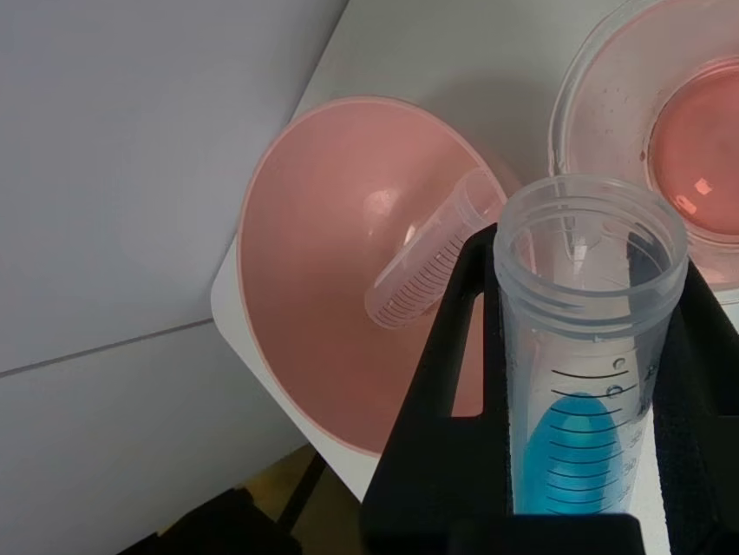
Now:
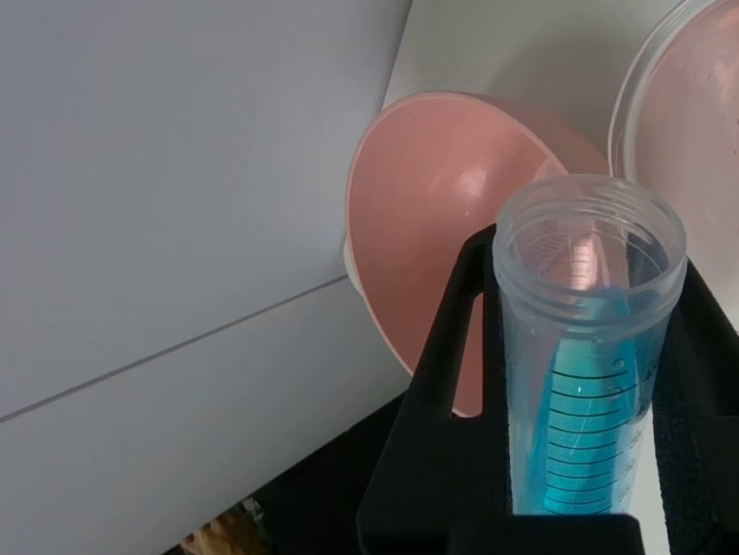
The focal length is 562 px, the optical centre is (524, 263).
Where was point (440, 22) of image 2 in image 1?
[359, 56]
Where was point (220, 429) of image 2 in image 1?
[7, 502]
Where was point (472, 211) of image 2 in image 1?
[375, 237]
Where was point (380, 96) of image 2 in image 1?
[284, 123]
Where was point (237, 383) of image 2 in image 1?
[47, 437]
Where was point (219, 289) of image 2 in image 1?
[56, 308]
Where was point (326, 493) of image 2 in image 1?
out of view
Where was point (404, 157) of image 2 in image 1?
[316, 168]
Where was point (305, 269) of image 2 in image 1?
[166, 301]
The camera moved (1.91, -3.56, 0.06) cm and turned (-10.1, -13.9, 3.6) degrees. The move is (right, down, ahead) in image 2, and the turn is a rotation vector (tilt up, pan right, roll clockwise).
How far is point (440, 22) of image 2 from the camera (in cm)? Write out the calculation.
Match in image 1: (359, 56)
Lens distortion: small
With the camera's turn undone = (359, 56) rotated by (10.1, 13.9, -3.6) degrees = (476, -46)
Shift in y = -46 - 22 = -68 px
Pixels from centre = -46 - 263 = -309 px
Depth = (focal length · move down - pixels from centre · move ahead) / shift = (562 · (-3.56) - (-309) · 0.06) / (-68) = (-2000.72 - (-18.54)) / (-68) = -1982.18 / (-68) = 29.1 cm
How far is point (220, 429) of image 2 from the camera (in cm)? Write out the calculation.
Match in image 1: (7, 502)
Lens distortion: small
With the camera's turn undone = (7, 502) rotated by (10.1, 13.9, -3.6) degrees = (244, 386)
Shift in y = 386 - 429 = -43 px
Pixels from centre = 386 - 263 = 123 px
Depth = (focal length · move down - pixels from centre · move ahead) / shift = (562 · (-3.56) - 123 · 0.06) / (-43) = (-2000.72 - 7.38) / (-43) = -2008.1 / (-43) = 46.7 cm
